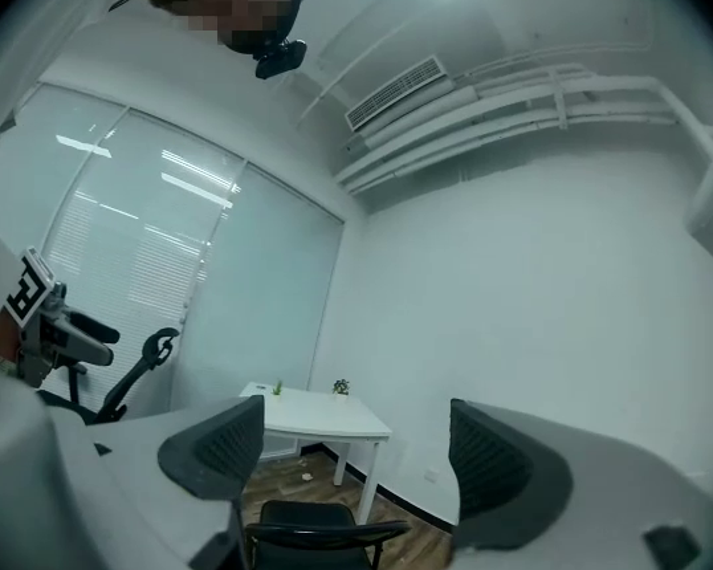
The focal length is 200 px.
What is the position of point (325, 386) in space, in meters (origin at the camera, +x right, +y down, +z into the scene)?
(-0.302, 0.984, 1.785)

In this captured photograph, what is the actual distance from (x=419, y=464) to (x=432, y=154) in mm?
2417

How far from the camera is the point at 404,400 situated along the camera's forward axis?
1308mm

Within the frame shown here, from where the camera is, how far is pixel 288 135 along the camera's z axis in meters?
1.71

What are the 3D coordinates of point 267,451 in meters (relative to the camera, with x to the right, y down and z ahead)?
(-0.785, 1.445, 1.320)

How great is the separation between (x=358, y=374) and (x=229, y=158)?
2145mm

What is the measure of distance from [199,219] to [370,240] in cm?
162.6

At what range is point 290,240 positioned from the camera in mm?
1699

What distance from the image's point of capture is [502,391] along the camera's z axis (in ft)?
3.00

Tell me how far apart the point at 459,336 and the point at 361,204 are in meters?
1.83

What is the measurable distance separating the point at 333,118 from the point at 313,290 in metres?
2.15

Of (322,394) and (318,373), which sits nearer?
(322,394)

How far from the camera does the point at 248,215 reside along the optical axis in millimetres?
1442

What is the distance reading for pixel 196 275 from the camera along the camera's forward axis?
1.15 meters

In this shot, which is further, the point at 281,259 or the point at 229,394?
the point at 281,259

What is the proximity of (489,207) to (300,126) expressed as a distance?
6.491ft

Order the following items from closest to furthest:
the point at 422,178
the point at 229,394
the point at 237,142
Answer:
the point at 229,394 < the point at 237,142 < the point at 422,178

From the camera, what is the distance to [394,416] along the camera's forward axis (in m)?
1.31

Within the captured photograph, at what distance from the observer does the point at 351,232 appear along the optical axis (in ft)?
7.25

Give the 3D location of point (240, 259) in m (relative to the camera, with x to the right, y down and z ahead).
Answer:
(-0.869, -0.206, 1.380)

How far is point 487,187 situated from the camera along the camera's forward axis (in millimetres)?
1415

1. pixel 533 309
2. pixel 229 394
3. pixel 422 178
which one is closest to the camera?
pixel 533 309

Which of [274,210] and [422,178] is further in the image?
[422,178]
